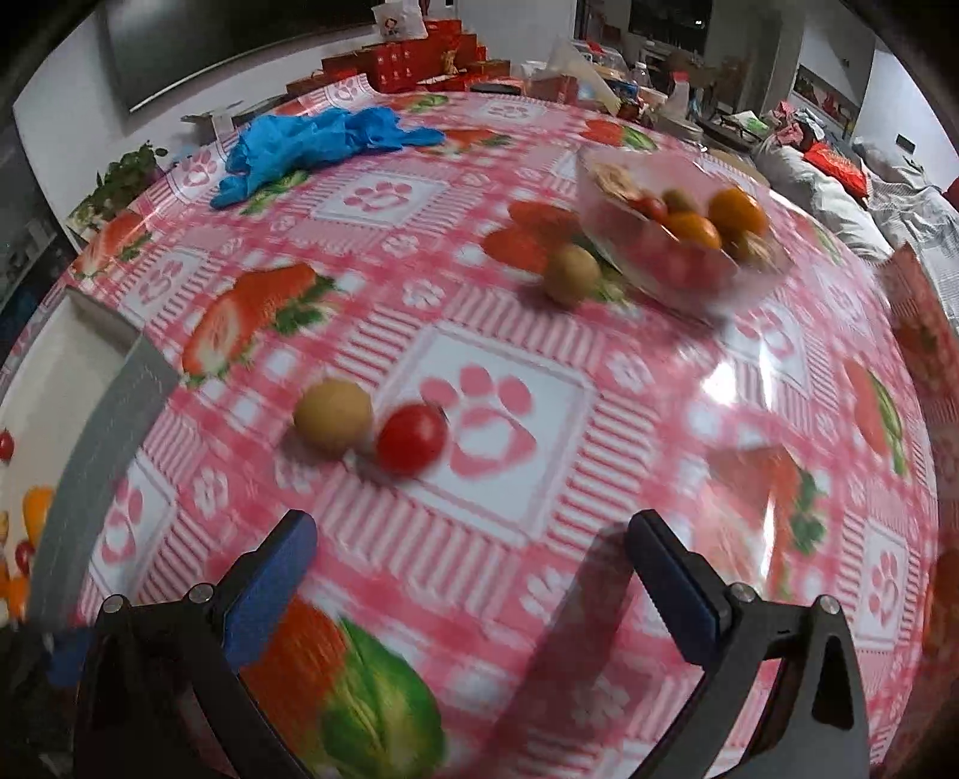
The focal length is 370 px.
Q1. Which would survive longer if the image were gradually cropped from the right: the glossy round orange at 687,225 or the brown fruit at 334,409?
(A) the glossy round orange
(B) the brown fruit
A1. B

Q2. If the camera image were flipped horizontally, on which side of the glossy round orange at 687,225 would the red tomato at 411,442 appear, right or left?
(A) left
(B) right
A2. B

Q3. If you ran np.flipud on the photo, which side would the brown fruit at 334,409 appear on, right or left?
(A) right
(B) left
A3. B

